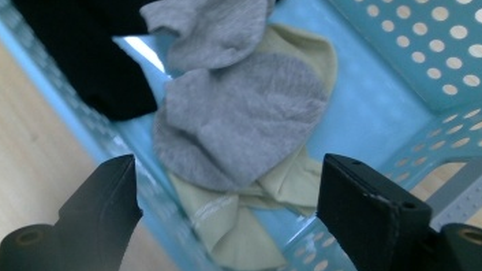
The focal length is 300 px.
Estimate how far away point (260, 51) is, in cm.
21.0
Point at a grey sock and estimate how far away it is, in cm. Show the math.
Location: (239, 115)
Edge pixels: (155, 147), (326, 99)
Size in pixels = √((326 − 155)² + (147 − 99)²) = 178 px
Physical size ≈ 12.1 cm
Depth = focal length × physical size ÷ size in pixels = 300 × 12.1 ÷ 178 = 20.4 cm
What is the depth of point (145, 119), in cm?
22.3
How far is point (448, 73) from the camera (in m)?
0.193
